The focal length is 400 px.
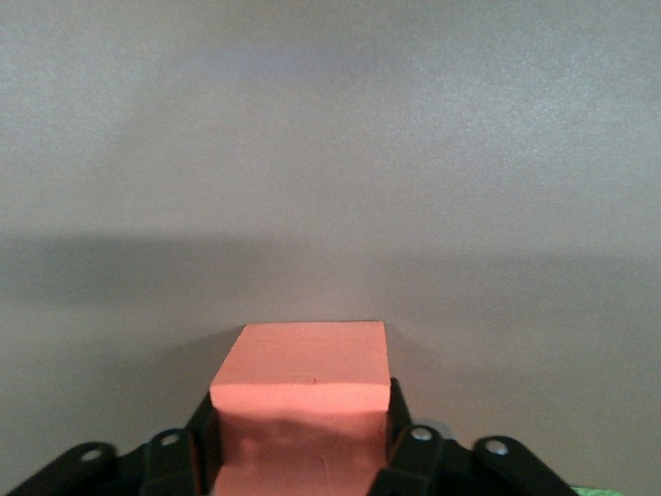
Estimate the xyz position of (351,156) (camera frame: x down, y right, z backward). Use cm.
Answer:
(-4.1, 0.8, -17.4)

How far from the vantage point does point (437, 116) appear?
6.75 inches

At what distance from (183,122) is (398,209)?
10.1cm

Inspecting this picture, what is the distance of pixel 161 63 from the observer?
6.63 inches

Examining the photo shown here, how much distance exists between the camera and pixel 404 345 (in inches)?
7.38

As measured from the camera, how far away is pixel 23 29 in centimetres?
16.6

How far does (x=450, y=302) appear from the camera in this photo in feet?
0.604

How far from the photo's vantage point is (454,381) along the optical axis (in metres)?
0.189

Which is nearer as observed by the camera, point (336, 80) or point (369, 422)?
point (369, 422)

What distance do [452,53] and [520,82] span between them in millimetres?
31

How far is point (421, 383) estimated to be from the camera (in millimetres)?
190

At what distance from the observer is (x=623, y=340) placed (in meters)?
0.187

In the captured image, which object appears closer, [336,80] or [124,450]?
[336,80]

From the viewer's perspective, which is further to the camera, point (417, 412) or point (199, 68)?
point (417, 412)

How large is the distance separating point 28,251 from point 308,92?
147 mm

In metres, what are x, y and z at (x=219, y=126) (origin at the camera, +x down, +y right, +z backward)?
(-0.053, -0.049, -0.173)

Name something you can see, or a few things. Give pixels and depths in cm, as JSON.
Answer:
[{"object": "orange block", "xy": [303, 408], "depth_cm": 12.5}]

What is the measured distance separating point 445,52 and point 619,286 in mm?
132
